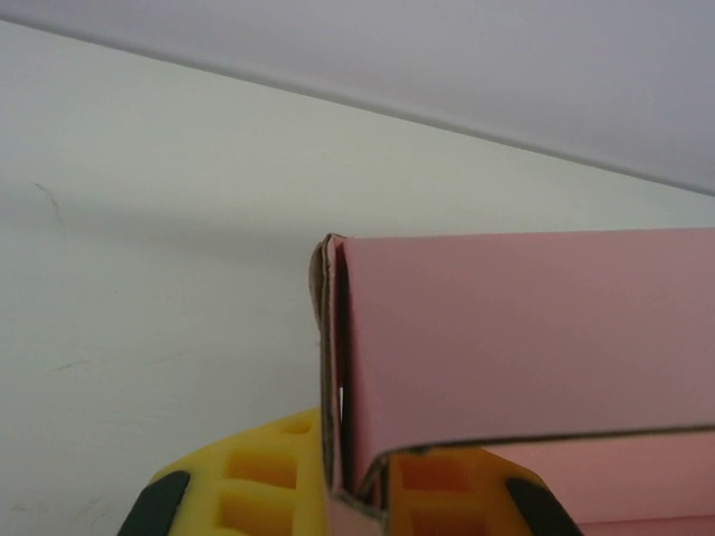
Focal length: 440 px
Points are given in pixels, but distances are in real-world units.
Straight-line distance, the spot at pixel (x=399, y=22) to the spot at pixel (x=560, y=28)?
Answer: 0.16 m
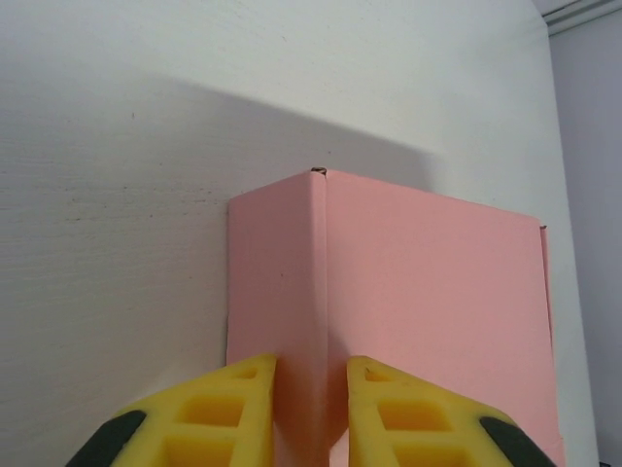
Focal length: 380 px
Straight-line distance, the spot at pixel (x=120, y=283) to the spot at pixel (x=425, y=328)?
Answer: 0.08 m
